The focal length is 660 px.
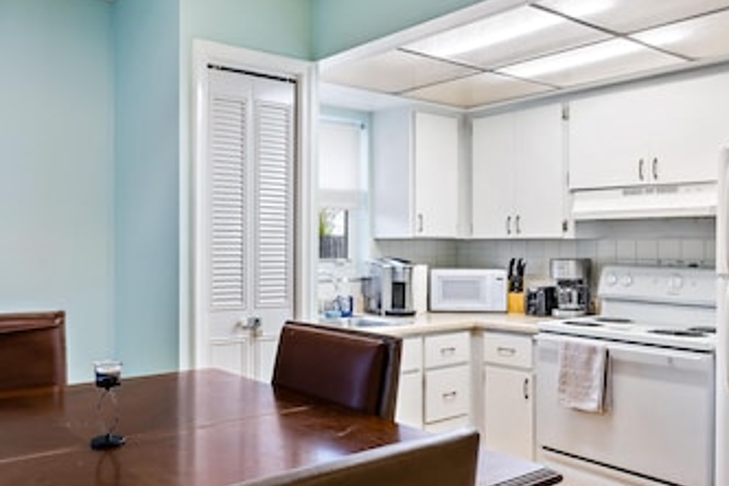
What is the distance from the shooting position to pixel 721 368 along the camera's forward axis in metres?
2.55

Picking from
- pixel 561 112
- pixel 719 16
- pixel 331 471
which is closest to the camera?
pixel 331 471

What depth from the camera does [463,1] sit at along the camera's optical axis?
2583 mm

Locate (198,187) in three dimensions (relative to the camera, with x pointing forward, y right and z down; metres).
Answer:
(2.81, -0.73, -0.24)

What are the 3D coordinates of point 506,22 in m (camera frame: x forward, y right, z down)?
(2.62, 0.53, -0.83)

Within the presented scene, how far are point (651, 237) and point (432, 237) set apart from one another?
3.94 ft

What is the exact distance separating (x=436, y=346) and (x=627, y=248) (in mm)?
1159

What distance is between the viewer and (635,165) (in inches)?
136

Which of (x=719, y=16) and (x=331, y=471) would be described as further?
(x=719, y=16)

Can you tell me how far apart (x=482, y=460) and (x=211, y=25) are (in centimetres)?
223

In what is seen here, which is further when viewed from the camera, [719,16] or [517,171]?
[517,171]

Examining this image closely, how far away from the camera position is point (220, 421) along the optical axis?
1600mm

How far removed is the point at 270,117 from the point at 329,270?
4.13ft

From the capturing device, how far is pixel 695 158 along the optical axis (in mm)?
3275

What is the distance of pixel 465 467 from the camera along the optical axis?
0.86 metres

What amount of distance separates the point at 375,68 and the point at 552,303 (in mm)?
1699

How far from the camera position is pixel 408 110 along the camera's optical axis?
406 cm

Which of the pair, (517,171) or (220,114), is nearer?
(220,114)

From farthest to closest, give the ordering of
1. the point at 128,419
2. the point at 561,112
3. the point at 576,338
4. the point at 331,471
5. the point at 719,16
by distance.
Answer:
1. the point at 561,112
2. the point at 576,338
3. the point at 719,16
4. the point at 128,419
5. the point at 331,471

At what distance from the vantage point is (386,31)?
288 cm

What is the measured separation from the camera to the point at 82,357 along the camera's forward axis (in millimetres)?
3164

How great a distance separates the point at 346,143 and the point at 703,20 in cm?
211

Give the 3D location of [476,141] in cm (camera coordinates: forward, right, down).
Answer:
(420, 66, -62)
